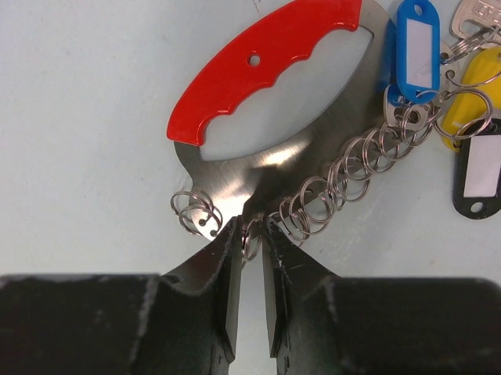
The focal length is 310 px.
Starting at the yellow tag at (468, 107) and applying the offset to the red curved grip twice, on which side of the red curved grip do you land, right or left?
Left.
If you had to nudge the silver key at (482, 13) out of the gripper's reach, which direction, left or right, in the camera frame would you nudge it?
Right.
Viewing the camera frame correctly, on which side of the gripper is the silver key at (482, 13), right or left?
Right.
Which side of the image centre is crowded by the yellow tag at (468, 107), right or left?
Right.
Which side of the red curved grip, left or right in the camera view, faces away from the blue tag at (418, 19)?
Left.
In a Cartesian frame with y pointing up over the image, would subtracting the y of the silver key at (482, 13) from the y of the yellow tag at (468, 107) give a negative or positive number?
Negative.
